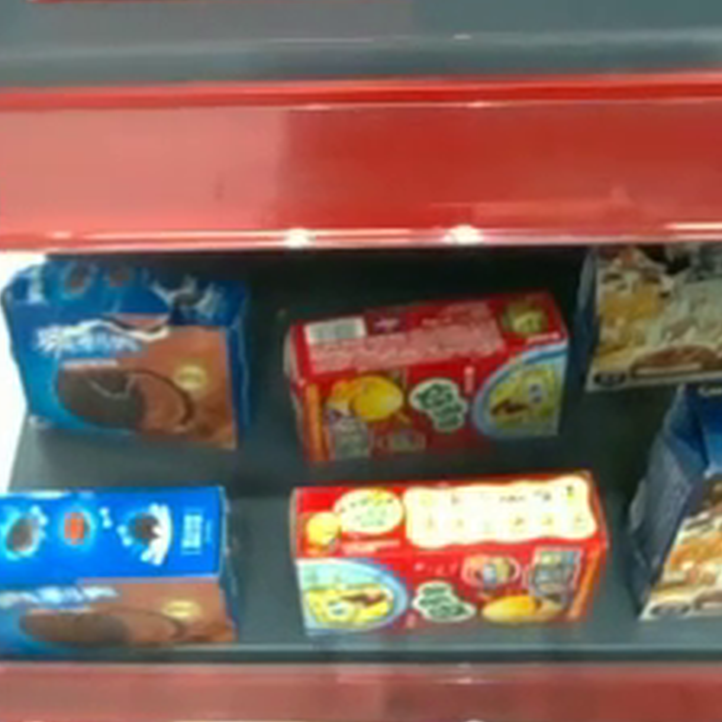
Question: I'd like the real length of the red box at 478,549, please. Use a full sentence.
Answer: Taking its longest dimension, the red box at 478,549 measures about 0.144 m.

